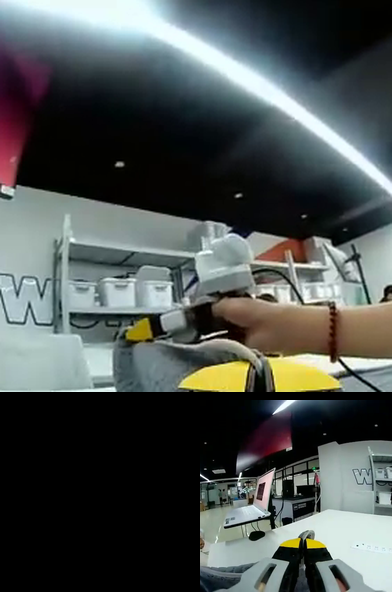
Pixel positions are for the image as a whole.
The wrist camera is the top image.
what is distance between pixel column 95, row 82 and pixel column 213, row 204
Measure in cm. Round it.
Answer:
roughly 208 cm
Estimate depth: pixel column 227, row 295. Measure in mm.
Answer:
That's 350 mm.
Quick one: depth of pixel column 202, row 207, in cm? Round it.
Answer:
Maybe 356 cm.
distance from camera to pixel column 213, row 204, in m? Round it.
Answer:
That's 3.55 m.
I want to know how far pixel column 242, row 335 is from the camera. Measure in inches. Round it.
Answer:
It's 12 in away.
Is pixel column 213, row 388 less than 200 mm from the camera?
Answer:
Yep.
